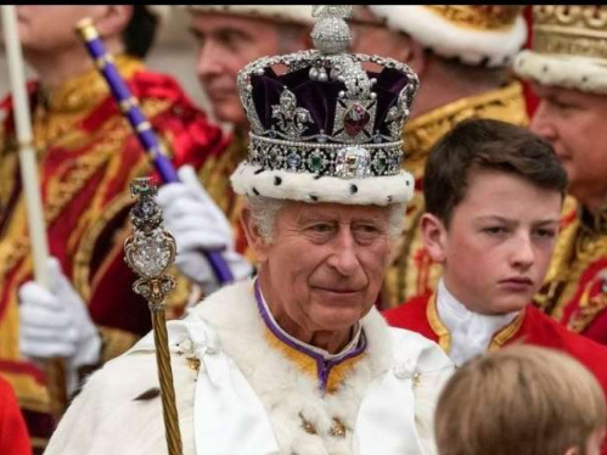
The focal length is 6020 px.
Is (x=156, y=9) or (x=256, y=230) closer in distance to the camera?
(x=256, y=230)

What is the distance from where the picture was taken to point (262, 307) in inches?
508

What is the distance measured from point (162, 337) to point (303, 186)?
78cm

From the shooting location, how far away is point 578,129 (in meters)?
16.4

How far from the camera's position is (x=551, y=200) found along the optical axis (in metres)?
14.6

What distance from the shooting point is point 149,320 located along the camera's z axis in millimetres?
18544

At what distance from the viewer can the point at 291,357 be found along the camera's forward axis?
504 inches

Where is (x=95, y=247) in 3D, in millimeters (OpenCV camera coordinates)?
(-656, 63, 18965)

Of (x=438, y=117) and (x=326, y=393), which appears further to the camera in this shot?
(x=438, y=117)

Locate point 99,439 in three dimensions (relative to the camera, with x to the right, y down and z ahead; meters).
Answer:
(-0.43, 0.45, 12.65)

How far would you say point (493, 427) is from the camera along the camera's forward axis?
10.9 metres

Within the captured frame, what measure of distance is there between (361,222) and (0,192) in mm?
7167

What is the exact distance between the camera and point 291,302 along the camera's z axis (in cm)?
1275

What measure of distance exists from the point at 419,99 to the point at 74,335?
1349 millimetres

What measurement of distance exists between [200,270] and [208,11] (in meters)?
1.24

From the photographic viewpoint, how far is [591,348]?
14.7 metres

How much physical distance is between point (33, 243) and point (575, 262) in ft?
6.88

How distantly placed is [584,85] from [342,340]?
3466 millimetres

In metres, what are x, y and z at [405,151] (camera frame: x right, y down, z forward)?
(0.30, -0.22, 17.64)

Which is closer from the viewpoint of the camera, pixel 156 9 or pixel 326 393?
pixel 326 393

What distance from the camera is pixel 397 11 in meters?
17.8
